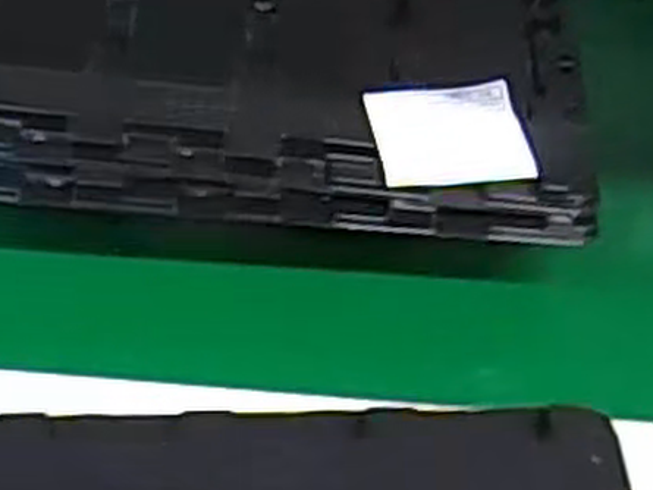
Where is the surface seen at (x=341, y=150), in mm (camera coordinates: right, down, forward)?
(5, -37, 465)

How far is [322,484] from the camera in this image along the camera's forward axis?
377 mm

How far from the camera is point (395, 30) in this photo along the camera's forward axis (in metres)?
0.521

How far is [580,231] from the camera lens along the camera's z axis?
476mm

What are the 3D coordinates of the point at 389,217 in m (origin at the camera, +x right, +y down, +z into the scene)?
(0.024, -0.011, 0.467)

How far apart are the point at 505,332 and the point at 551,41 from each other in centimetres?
16.0

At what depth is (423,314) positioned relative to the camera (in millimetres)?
617

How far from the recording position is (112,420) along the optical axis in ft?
1.265

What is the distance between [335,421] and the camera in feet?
1.280

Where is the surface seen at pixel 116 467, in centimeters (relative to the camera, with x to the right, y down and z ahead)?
(-6.9, 7.3, 37.6)

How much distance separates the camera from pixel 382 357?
62.1 cm

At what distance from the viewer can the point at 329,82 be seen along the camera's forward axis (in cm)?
48.5

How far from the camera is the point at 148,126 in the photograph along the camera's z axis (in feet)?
1.502

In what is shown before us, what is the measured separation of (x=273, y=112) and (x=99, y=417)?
14.8 centimetres
